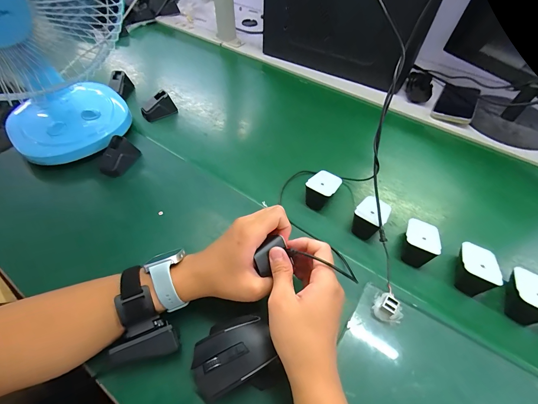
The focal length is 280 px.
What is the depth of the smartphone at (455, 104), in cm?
63.4
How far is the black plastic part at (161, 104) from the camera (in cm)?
59.4
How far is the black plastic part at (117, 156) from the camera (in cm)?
49.7
